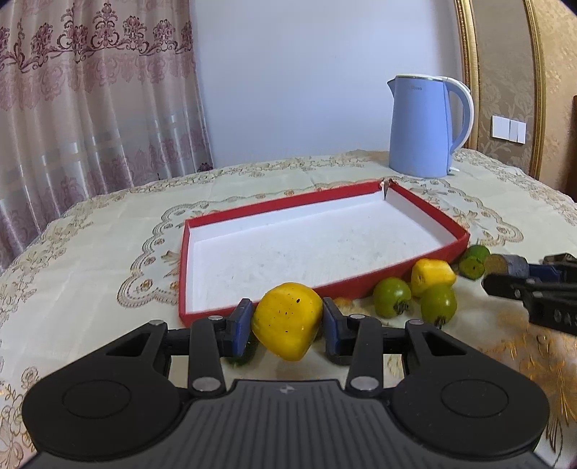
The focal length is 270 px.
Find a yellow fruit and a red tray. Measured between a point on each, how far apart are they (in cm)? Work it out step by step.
Yellow fruit: pixel (286, 330), depth ~ 12.8 cm
Red tray: pixel (360, 284), depth ~ 22.6 cm
Offset in the image plane ~ 6.5 cm
Depth offset = 22.6 - 12.8 = 9.8 cm
Total distance = sqrt(offset in the image plane**2 + depth offset**2) = sqrt(6.5**2 + 9.8**2) = 11.8 cm
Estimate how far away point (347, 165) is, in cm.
62.2
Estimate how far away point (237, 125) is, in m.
1.267
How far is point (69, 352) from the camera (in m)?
0.192
